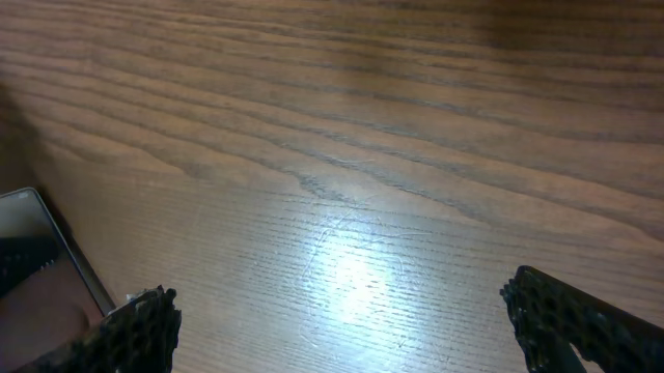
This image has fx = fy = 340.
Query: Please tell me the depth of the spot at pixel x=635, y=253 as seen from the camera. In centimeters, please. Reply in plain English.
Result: The range from the camera to the spot at pixel x=635, y=253 is 16.7 cm.
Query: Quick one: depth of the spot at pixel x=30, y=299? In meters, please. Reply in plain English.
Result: The range from the camera to the spot at pixel x=30, y=299 is 0.250 m.
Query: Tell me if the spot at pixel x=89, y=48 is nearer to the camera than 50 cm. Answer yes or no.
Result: yes
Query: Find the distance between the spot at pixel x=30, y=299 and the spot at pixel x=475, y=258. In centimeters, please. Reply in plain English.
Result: The spot at pixel x=30, y=299 and the spot at pixel x=475, y=258 are 31.5 cm apart.
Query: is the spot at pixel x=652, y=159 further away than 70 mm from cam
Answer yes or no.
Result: yes
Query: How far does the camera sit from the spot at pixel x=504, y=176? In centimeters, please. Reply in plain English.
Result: The range from the camera to the spot at pixel x=504, y=176 is 17.4 cm.
